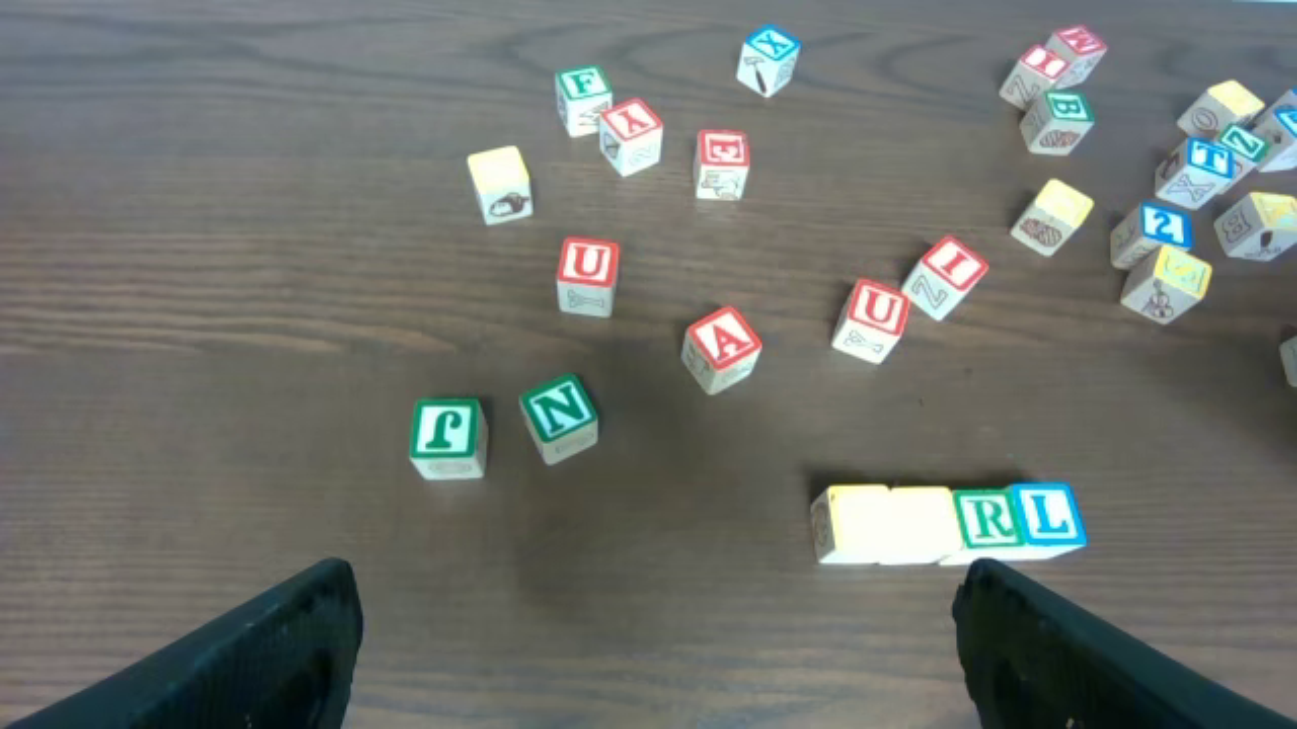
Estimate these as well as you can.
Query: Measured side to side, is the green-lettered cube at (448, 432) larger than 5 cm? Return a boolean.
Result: False
